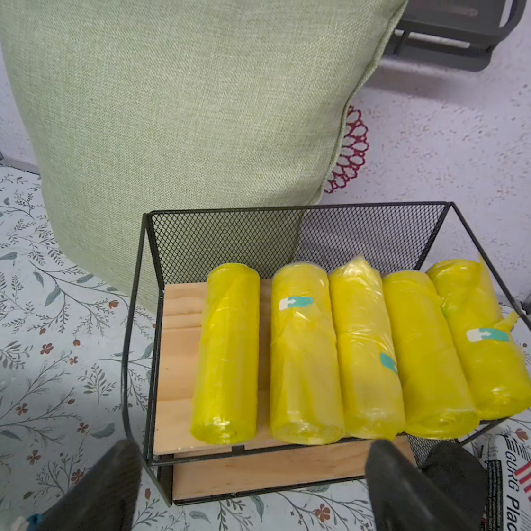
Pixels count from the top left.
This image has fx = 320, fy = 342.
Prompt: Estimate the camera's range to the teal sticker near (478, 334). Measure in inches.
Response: I'd say 10 inches.

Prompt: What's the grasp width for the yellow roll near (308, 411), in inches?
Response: 2 inches, roughly.

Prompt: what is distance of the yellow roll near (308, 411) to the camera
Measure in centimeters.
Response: It's about 21 centimeters away.

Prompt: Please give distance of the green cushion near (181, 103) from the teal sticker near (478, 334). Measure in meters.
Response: roughly 0.32 meters

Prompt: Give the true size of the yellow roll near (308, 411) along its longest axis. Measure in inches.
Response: Probably 5 inches.

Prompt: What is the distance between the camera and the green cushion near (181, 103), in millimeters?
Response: 300 millimeters, roughly.

